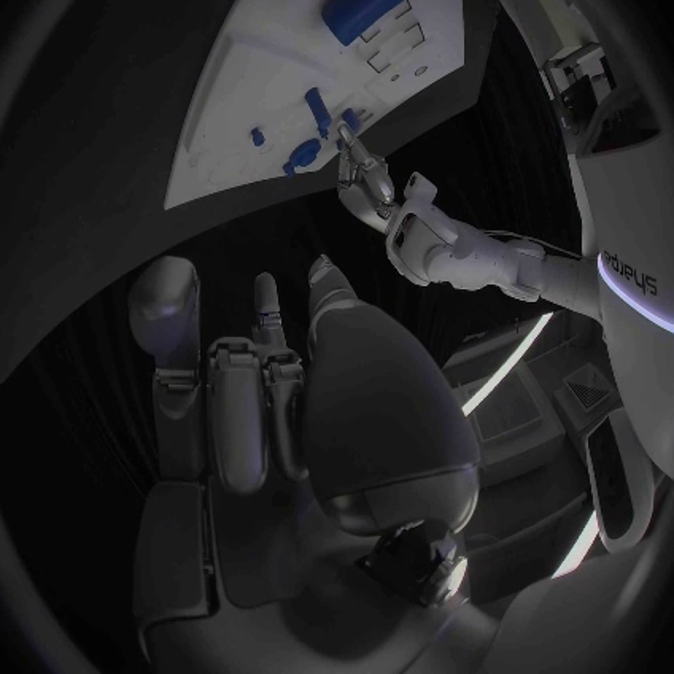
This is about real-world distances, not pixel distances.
The spot at (182, 127) and the spot at (240, 156) are 4 inches apart.
The distance between the lens and the spot at (474, 188) is 43 inches.
From the lens, the spot at (334, 108) is about 10 inches away.
